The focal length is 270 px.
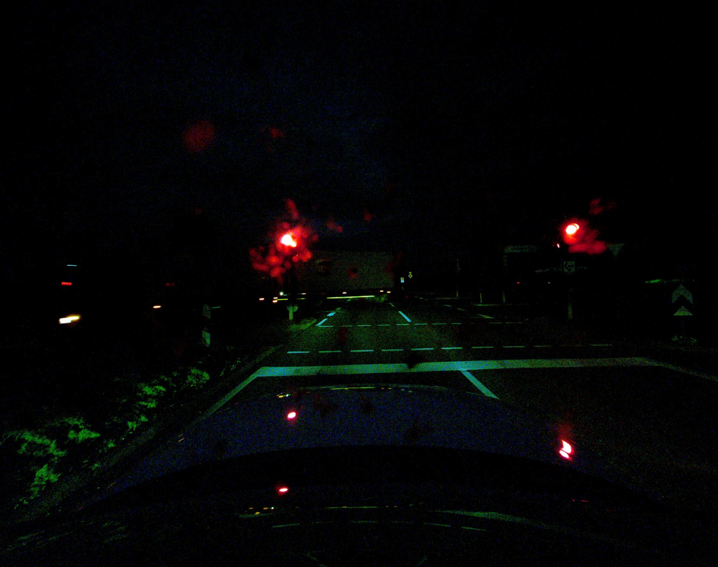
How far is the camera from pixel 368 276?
20.2 metres

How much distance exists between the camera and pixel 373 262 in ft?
66.9

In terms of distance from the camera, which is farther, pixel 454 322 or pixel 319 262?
pixel 319 262

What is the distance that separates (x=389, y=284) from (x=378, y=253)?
2504 millimetres

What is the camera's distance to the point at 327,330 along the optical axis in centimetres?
898

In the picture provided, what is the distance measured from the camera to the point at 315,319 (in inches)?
430

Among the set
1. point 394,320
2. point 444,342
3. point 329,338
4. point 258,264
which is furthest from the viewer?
point 258,264

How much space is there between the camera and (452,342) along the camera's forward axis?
6.76m

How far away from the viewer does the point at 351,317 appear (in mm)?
12121

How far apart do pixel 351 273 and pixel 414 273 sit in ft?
90.7

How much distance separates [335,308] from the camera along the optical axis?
56.5ft

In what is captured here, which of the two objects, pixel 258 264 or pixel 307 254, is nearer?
pixel 258 264

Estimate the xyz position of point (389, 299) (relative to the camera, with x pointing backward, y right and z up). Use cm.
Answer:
(-2486, 231, -165)

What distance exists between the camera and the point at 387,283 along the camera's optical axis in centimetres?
2070

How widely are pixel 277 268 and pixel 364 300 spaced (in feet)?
31.8

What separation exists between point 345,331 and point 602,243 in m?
10.2

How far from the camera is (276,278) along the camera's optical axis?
1734cm

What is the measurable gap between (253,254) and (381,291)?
9789mm

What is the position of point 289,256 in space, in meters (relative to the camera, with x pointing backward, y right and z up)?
(-10.56, -2.92, 0.98)

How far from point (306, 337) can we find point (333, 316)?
5098 millimetres

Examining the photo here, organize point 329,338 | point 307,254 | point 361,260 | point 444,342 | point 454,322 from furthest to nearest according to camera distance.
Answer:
point 361,260 > point 307,254 > point 454,322 > point 329,338 > point 444,342

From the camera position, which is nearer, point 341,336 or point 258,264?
point 341,336

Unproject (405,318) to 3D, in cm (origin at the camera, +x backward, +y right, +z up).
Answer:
(-1147, 178, -155)
